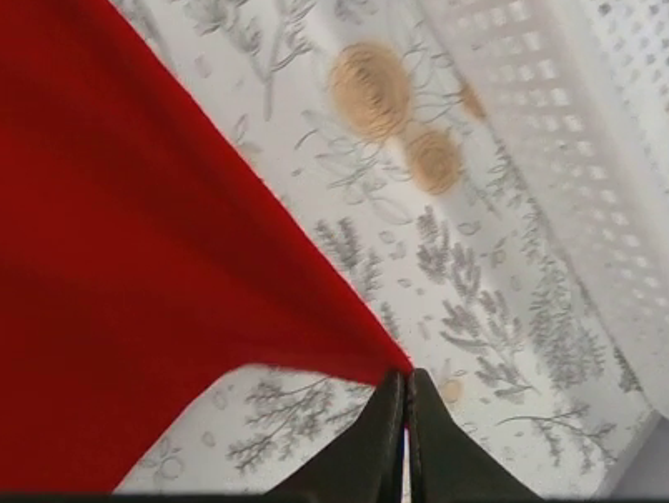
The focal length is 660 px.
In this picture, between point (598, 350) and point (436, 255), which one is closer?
point (436, 255)

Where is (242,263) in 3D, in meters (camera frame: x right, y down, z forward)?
(-0.032, 0.005, 0.238)

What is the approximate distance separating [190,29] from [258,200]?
0.064m

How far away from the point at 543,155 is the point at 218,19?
13.3 centimetres

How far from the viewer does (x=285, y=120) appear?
0.258 meters

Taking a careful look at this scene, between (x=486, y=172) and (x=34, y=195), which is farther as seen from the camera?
(x=486, y=172)

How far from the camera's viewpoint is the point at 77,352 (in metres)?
0.226

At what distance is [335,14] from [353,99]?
0.033 meters

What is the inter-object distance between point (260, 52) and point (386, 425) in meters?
0.183

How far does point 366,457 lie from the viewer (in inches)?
3.59

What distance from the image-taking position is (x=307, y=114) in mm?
262

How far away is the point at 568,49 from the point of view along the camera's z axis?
0.182m

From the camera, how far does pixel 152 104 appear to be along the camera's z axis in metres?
0.227

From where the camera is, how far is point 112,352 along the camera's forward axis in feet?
0.756

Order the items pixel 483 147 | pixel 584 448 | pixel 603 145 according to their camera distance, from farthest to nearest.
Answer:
1. pixel 584 448
2. pixel 483 147
3. pixel 603 145

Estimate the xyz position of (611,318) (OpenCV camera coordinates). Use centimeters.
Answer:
(13.9, 3.4, 31.4)

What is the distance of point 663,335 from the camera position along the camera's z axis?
10.33 inches

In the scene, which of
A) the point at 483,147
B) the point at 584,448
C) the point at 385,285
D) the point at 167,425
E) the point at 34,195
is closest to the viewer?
the point at 34,195

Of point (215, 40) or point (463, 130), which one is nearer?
point (215, 40)

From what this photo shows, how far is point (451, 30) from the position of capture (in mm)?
265

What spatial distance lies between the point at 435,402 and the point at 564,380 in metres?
0.234

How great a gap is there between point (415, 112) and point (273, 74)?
0.064 metres

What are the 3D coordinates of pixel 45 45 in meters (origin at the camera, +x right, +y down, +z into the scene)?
(-0.088, -0.062, 0.216)
